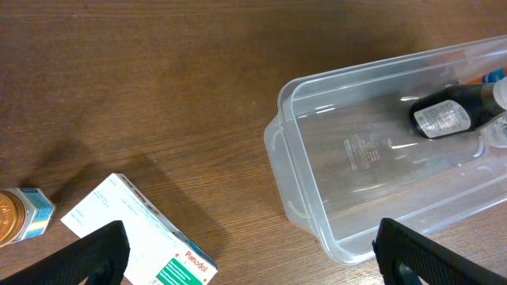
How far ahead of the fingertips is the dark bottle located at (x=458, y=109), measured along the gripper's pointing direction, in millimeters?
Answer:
About 170 mm along the axis.
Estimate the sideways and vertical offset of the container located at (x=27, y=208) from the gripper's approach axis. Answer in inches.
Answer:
It's 6.4 in left and 2.0 in down.
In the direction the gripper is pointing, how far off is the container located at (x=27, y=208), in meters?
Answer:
The container located at (x=27, y=208): 0.073 m.
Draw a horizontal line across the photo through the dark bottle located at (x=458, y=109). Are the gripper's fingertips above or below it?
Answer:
The gripper's fingertips appear below the dark bottle located at (x=458, y=109) in the photo.
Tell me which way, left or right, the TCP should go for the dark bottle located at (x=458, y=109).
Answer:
Right for the dark bottle located at (x=458, y=109).
